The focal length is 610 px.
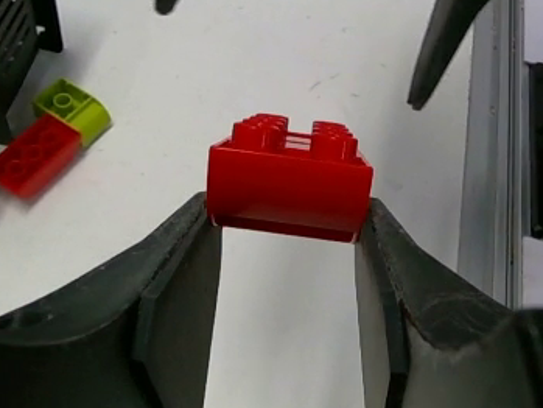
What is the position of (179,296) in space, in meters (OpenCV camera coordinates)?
(-0.015, 0.015, 0.101)

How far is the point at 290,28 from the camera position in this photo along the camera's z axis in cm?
56.9

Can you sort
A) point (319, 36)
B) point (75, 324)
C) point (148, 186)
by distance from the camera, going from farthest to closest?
point (319, 36)
point (148, 186)
point (75, 324)

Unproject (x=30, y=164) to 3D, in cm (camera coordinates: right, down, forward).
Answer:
(-16.7, -2.8, 43.3)

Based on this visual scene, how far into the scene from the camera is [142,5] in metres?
0.557

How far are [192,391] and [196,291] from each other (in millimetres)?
18

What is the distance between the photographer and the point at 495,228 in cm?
48.5

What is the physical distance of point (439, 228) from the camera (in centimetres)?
47.9

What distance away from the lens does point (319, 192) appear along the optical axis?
11.9 centimetres

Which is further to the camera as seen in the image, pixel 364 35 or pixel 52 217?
pixel 364 35

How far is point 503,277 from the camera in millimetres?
462

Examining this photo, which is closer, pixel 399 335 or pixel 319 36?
pixel 399 335

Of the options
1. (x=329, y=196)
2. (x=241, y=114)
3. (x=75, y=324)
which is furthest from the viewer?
(x=241, y=114)

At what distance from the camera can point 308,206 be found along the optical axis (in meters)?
0.120

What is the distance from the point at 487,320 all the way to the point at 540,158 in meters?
0.495

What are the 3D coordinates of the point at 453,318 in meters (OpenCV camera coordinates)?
(0.022, 0.014, 0.075)

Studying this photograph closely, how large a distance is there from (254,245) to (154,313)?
0.362 m

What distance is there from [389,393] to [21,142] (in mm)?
410

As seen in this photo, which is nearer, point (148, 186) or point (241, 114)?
point (148, 186)

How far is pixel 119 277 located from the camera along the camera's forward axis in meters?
0.095

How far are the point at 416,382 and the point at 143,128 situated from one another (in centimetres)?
44.2

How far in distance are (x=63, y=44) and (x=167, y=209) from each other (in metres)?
0.179

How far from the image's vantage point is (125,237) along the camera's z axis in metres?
0.437
